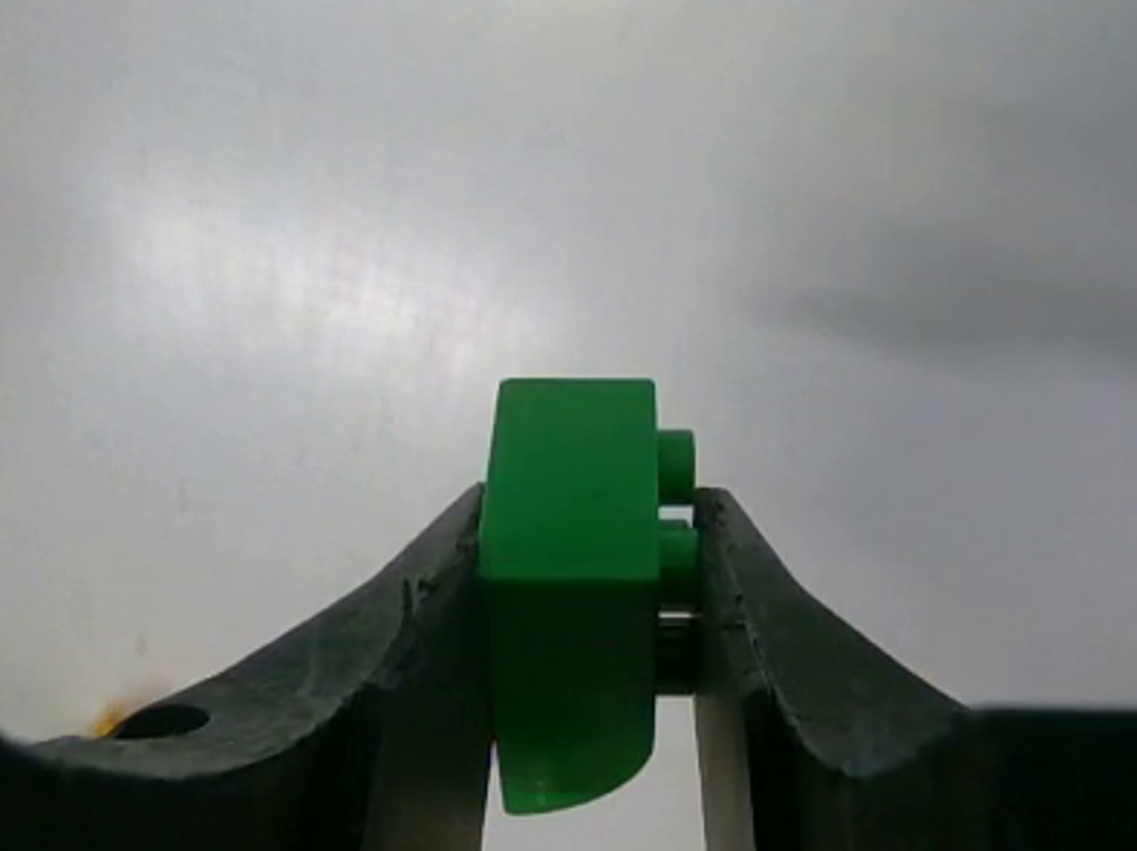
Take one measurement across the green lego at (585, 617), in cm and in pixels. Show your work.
Physical size: about 5.2 cm
Edges: (585, 379), (585, 800)
Apparent size = 800 - 379 = 421 px
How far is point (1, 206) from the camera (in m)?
0.24
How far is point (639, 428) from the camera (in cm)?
13.9
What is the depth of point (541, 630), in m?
0.12
